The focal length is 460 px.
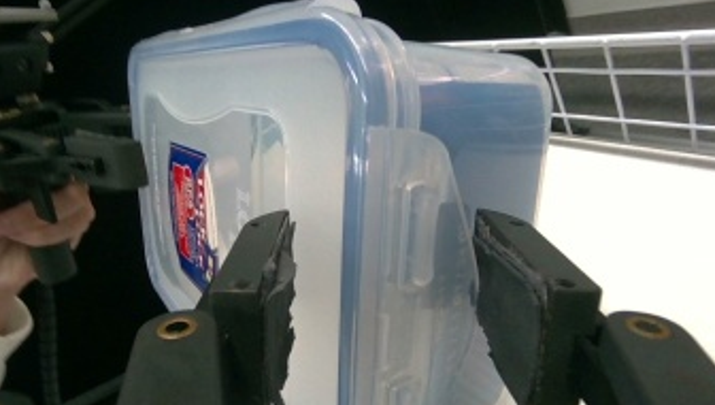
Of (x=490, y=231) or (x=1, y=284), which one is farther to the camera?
(x=1, y=284)

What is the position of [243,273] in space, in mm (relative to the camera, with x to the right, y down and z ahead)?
(-18, 12, 74)

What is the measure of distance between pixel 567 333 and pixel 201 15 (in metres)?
1.154

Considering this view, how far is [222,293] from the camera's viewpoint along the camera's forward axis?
69 mm

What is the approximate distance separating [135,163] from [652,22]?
1878 mm

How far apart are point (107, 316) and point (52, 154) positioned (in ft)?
3.603

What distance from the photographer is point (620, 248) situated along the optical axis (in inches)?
14.84

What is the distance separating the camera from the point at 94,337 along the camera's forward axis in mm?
1141

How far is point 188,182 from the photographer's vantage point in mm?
229

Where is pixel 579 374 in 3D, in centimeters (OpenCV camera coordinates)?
(3.5, 2.7, 7.2)

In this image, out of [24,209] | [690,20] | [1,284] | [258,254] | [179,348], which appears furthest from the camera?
[690,20]

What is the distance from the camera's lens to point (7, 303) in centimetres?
31.9

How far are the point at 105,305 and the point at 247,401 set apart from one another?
4.081 feet

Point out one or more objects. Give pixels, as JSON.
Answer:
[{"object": "container", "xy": [258, 126]}]

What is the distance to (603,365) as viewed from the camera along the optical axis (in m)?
0.066

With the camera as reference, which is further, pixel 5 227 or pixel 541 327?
pixel 5 227

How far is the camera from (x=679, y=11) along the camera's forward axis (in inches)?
60.59

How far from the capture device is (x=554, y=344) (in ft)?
0.241
